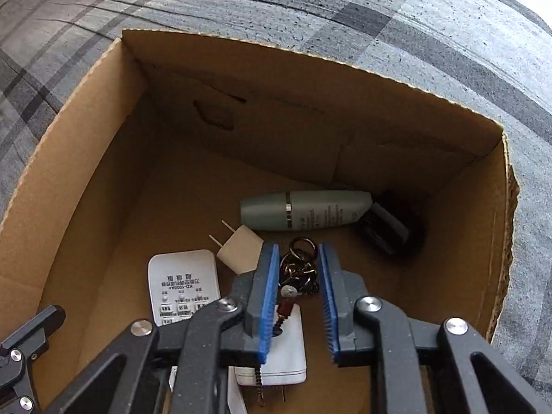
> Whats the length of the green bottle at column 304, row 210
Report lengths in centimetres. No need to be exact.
8 centimetres
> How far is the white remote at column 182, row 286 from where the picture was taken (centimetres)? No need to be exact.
15 centimetres
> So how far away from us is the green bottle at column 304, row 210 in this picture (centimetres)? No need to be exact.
18 centimetres
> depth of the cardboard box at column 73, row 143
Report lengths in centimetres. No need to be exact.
12 centimetres
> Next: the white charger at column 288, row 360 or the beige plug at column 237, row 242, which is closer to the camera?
The white charger
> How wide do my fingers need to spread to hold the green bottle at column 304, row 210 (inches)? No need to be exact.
1 inch
